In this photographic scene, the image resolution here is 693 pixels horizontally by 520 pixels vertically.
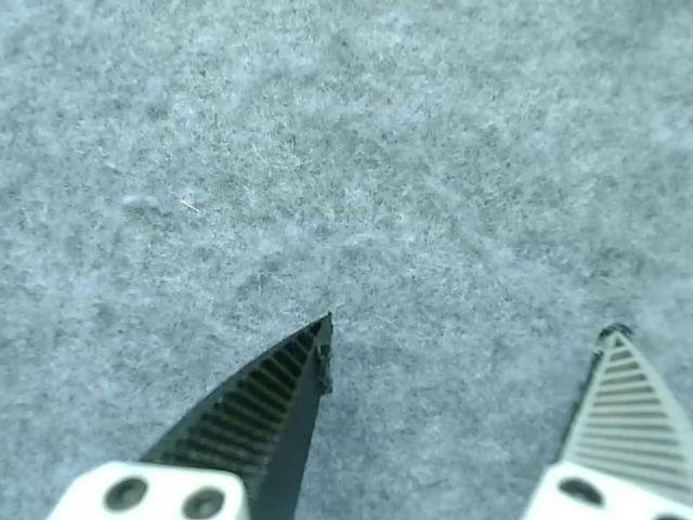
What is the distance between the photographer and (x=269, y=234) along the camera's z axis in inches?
5.46

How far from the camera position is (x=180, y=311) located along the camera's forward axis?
140 millimetres

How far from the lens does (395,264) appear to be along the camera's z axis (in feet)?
0.44

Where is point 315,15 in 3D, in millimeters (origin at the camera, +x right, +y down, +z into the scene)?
(-8, -70, 140)

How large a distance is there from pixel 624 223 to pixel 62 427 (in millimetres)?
166

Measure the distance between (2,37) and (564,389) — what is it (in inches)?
7.67

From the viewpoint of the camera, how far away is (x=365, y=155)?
13.7cm

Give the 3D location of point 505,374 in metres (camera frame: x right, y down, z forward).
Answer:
(0.042, 0.030, 0.130)

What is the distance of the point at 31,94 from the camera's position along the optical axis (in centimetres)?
14.9

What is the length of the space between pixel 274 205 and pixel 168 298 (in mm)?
41

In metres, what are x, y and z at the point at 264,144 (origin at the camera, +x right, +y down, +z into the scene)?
(-0.023, -0.033, 0.140)

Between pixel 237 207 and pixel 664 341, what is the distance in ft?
0.39

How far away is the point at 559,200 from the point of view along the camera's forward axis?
13.1cm

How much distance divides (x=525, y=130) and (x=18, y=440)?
0.17 meters

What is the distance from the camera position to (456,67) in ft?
0.44

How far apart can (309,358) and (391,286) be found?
3.4 cm

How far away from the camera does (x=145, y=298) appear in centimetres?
14.1

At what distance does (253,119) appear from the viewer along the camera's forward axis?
141 millimetres
